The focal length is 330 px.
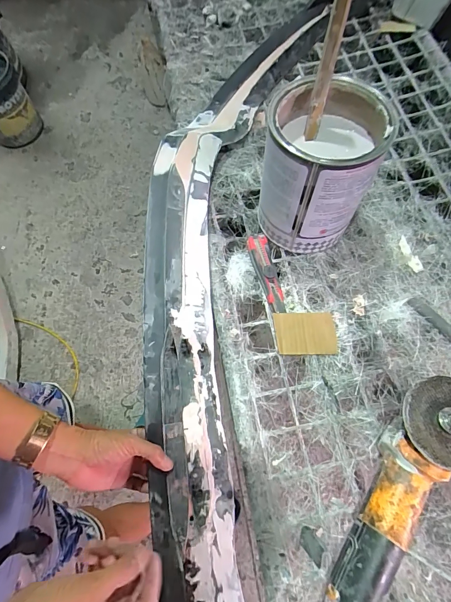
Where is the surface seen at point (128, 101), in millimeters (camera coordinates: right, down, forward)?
(-522, -1079, 1764)

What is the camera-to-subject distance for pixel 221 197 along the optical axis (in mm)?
634

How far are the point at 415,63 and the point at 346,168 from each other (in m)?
0.59

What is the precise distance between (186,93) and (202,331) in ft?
1.87

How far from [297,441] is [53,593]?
314mm

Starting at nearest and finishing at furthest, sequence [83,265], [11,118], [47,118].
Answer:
[83,265], [11,118], [47,118]

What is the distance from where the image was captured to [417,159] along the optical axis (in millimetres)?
661

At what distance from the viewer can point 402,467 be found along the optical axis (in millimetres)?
388

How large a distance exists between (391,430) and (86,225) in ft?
4.87

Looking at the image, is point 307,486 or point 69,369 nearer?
point 307,486

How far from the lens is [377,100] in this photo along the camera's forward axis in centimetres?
44.8

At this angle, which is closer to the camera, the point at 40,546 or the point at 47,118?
the point at 40,546

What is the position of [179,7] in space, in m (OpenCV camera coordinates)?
(-0.121, -0.765, 0.852)

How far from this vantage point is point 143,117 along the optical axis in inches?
68.07

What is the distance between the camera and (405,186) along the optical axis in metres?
0.63

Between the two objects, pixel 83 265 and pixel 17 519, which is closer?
pixel 17 519

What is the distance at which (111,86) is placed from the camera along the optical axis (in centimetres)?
186.7

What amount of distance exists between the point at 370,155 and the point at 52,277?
4.622ft

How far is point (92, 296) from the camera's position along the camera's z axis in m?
1.39

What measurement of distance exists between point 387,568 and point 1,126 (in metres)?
2.10

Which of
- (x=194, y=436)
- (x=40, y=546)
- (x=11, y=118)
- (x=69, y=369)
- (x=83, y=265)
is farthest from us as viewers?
(x=11, y=118)

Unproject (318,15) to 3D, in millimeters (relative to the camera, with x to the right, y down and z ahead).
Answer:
(222, -678, 777)

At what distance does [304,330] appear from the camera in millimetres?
518
